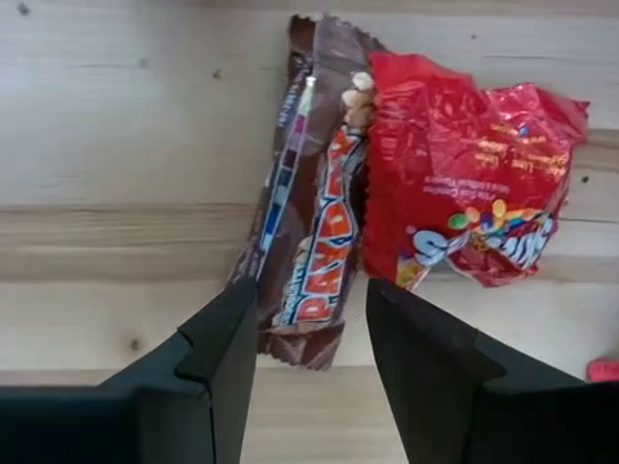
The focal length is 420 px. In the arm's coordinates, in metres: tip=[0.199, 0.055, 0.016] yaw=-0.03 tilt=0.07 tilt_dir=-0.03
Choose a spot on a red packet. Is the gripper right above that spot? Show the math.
Red packet: at (467, 168)
Going straight down, the gripper lands at: (320, 288)
Offset right in the picture: about 0.036 m
Offset up in the picture: about 0.033 m
Picture right, in the arm's axes = (cos(yaw), sin(yaw)) = (cos(-0.03), sin(-0.03)) = (1.000, -0.030)
Picture up, in the arm's axes = (-sin(yaw), cos(yaw)) = (0.030, 1.000)
Move = offset right * picture right + offset up * picture up = 0.036 * (1.000, -0.030) + 0.033 * (0.030, 1.000) = (0.037, 0.032) m
New position = tip + move = (0.199, 0.055) + (0.037, 0.032) = (0.236, 0.087) m
Length of the move = sqrt(0.037^2 + 0.032^2) = 0.049 m
Lined up (within 0.02 m)? 0.049 >= 0.02, so no
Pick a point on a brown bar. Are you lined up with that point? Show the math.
Brown bar: at (312, 221)
Going straight down, the gripper lands at: (320, 288)
Offset right in the picture: about -0.003 m
Offset up in the picture: about 0.020 m
Picture right, in the arm's axes = (cos(yaw), sin(yaw)) = (cos(-0.03), sin(-0.03)) = (1.000, -0.030)
Picture up, in the arm's axes = (-sin(yaw), cos(yaw)) = (0.030, 1.000)
Move = offset right * picture right + offset up * picture up = -0.003 * (1.000, -0.030) + 0.020 * (0.030, 1.000) = (-0.002, 0.020) m
New position = tip + move = (0.199, 0.055) + (-0.002, 0.020) = (0.197, 0.075) m
Length of the move = sqrt((-0.002)^2 + 0.020^2) = 0.02010 m
Lined up (within 0.02 m)? 0.02010 >= 0.02, so no
